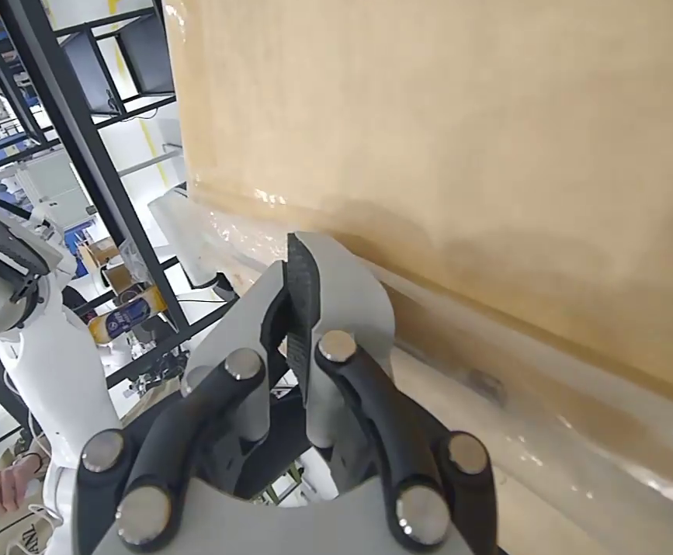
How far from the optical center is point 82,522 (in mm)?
60

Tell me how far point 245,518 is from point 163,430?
0.023m

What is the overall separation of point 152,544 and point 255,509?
1.5 centimetres

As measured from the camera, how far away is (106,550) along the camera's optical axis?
0.174 feet

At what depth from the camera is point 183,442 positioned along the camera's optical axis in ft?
0.222

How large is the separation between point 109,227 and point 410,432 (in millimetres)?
911

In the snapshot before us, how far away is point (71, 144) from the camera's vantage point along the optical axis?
0.699 metres

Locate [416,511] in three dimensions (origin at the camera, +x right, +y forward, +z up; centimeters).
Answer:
(1.2, 5.9, -3.5)

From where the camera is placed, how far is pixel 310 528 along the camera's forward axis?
0.057m

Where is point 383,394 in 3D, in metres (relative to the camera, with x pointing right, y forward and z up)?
(0.008, 0.075, -0.023)

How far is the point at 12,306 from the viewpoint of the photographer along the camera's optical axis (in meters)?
0.224

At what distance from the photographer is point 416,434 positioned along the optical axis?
70 mm

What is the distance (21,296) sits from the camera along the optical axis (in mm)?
216

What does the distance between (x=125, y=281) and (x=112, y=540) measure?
88.3 cm

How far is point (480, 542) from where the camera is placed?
6.3cm

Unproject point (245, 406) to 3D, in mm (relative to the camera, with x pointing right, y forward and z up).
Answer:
(-19, 79, -28)

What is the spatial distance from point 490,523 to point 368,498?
0.070 ft
